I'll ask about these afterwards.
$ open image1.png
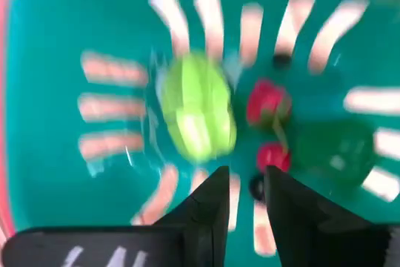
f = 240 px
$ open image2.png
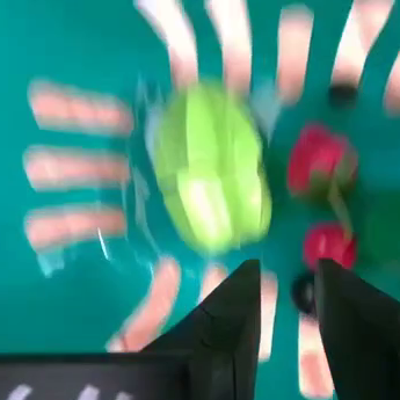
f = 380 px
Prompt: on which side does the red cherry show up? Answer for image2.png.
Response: Right.

